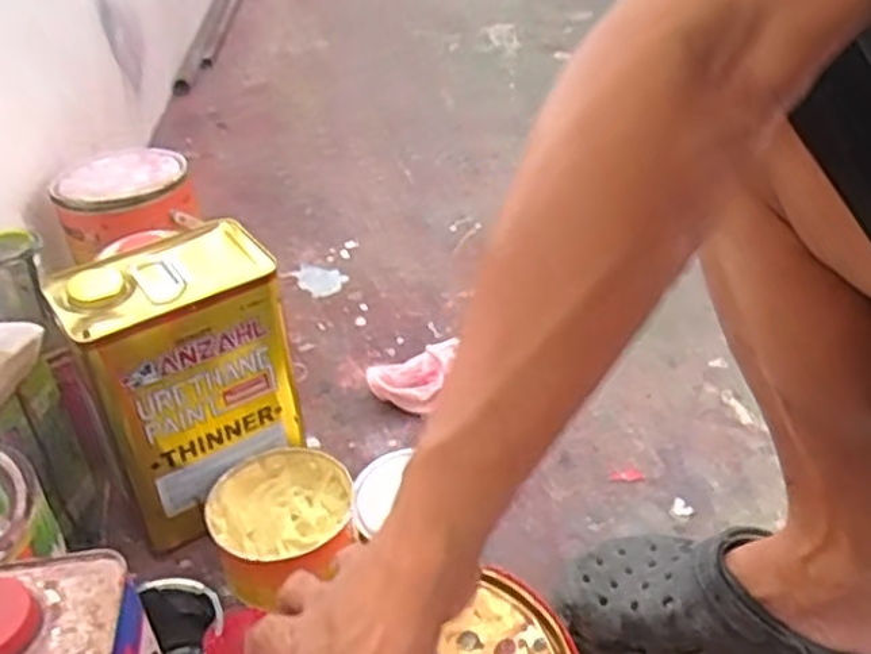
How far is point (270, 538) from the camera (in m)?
0.707
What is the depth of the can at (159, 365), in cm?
76.5
